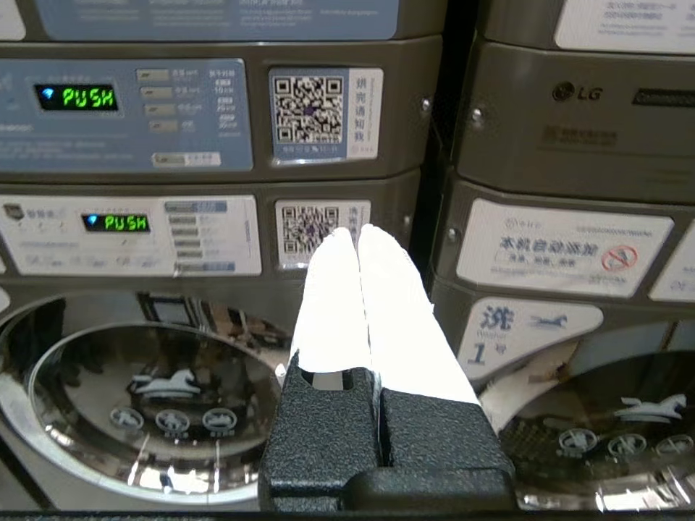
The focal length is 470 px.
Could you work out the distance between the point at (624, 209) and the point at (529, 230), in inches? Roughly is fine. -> 3
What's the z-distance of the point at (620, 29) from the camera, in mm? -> 373
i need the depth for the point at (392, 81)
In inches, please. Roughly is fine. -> 16
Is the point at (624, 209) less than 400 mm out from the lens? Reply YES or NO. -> NO
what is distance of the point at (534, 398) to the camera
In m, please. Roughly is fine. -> 0.67
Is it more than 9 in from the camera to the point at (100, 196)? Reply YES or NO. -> YES
